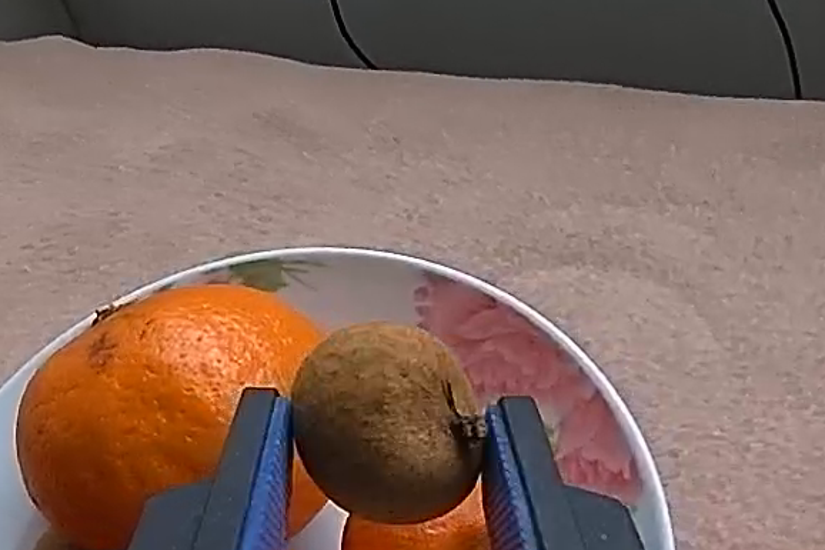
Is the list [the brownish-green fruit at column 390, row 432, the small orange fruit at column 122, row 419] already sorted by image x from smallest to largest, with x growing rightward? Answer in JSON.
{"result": "no"}
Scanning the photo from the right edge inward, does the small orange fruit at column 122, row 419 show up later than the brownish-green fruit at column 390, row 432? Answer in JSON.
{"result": "yes"}
